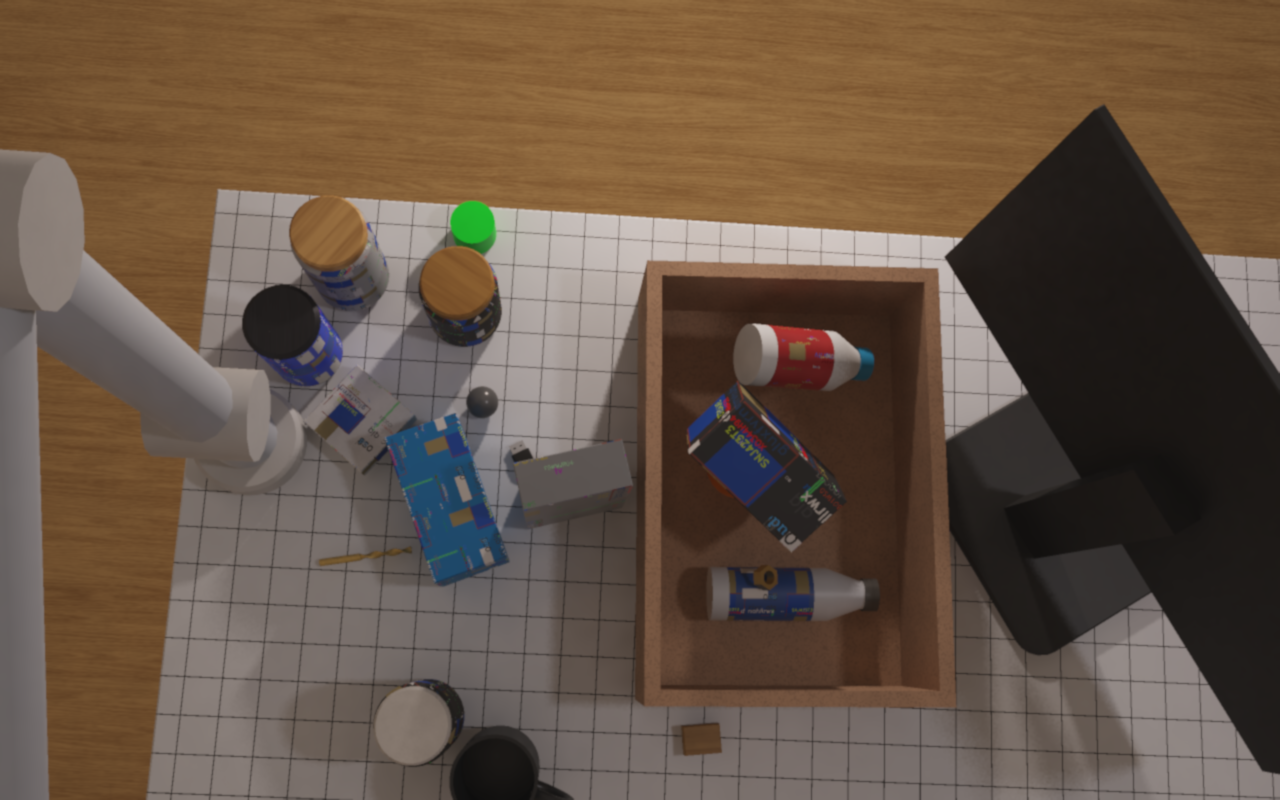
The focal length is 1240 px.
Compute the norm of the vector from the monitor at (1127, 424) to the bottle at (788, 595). 32.8 cm
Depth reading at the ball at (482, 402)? 114.2 cm
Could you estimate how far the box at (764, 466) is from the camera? 102.5 cm
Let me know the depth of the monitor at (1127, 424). 94.2 cm
